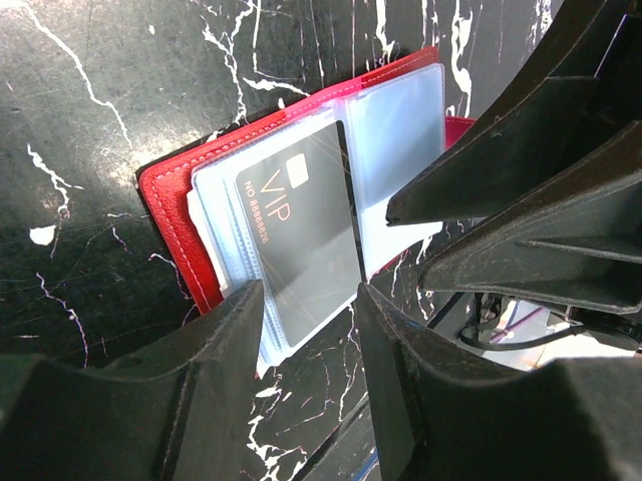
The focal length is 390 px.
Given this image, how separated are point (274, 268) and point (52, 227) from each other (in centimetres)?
7.5

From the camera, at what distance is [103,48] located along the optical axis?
0.333 ft

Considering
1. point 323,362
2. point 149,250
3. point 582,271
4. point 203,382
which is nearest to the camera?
point 203,382

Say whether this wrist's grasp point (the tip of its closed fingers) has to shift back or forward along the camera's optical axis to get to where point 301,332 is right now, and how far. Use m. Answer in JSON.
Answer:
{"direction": "forward", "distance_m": 0.026}

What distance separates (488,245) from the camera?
13.4 centimetres

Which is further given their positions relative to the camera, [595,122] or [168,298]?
[595,122]

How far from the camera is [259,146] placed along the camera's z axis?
5.34 inches

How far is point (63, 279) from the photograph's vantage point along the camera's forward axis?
111 mm

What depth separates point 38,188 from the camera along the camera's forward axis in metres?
0.100

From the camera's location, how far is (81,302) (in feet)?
0.381

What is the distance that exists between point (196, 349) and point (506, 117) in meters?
0.146

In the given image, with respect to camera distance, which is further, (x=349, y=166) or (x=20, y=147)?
(x=349, y=166)

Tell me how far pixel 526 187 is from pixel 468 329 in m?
0.240

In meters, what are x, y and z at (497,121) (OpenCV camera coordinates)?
(0.074, -0.050, 0.158)

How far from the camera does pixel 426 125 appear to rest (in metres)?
0.195

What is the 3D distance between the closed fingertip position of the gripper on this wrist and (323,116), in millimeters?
68

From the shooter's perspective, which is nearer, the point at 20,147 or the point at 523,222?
the point at 20,147

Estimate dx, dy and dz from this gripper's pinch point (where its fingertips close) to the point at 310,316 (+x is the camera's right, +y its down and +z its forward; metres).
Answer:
(0.000, 0.014, 0.028)

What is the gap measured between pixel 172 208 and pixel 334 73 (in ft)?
0.290

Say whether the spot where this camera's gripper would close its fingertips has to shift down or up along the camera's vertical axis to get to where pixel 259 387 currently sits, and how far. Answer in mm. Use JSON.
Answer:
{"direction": "down", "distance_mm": 50}

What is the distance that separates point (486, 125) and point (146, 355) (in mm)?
151

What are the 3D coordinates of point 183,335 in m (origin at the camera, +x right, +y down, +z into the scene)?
(-0.030, 0.021, 0.091)

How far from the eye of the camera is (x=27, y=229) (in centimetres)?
10.1

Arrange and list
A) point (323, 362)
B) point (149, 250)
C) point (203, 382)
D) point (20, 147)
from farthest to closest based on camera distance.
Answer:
point (323, 362) → point (149, 250) → point (20, 147) → point (203, 382)

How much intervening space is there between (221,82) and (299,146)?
0.118ft

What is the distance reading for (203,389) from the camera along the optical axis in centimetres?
6.7

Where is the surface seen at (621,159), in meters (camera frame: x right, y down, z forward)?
(0.092, -0.025, 0.116)
